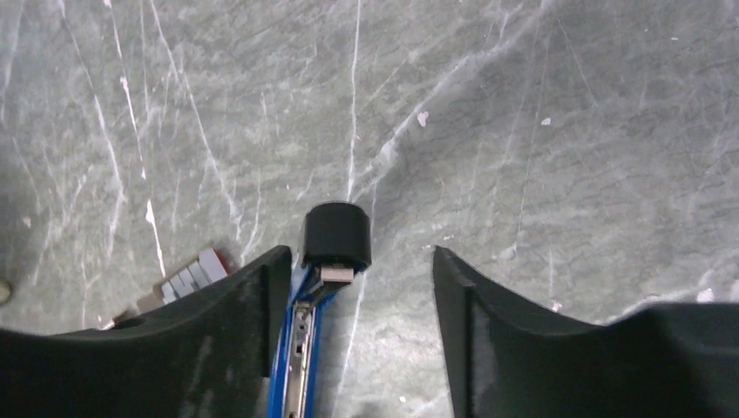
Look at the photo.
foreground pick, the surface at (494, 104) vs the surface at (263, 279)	the surface at (263, 279)
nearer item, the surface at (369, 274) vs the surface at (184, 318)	the surface at (184, 318)
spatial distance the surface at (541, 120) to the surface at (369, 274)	15.6 cm
